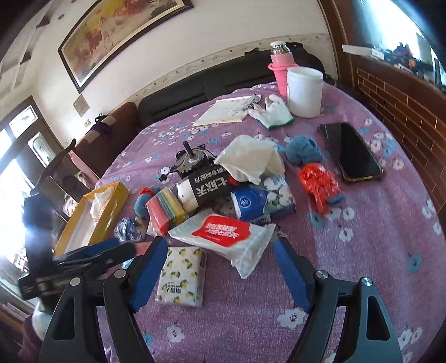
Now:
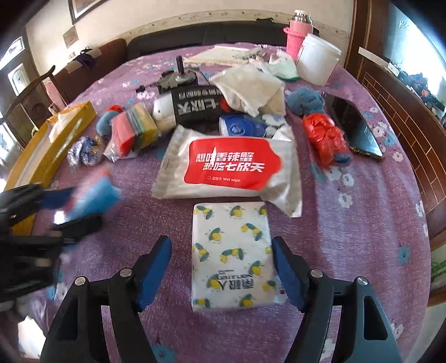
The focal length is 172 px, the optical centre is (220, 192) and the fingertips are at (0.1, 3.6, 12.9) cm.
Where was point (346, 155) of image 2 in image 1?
[338, 196]
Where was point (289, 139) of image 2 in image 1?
[287, 199]
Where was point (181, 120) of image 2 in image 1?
[201, 200]
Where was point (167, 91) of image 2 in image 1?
[185, 177]
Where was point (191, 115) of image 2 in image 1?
[208, 195]
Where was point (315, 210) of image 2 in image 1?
[315, 254]
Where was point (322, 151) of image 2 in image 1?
[316, 201]
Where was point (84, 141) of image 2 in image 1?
[127, 223]
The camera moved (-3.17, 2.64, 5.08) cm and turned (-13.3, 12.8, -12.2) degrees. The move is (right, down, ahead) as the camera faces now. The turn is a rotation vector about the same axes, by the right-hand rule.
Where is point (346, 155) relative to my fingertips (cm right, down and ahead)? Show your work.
Match in image 1: (338, 196)
Lens distortion: too large to triangulate
Depth by eye: about 13.8 cm
Right of the camera: about 12.9 cm
Down from the camera: about -3.8 cm
From the fingertips = (right, down, depth) - fingertips = (12.9, -3.8, 13.8) - (0.1, 3.6, 12.9) = (12.8, -7.4, 0.9) cm
Is that point where the fingertips would close? no
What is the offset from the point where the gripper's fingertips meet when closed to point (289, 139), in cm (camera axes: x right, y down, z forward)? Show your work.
Match in image 1: (287, 199)
Lens distortion: too large to triangulate
Depth by eye: about 15.4 cm
Right of the camera: about 6.8 cm
Down from the camera: about -5.2 cm
From the fingertips = (right, down, depth) - fingertips = (6.8, -5.2, 15.4) - (0.1, 3.6, 12.9) = (6.7, -8.8, 2.5) cm
Is that point where the fingertips would close? no
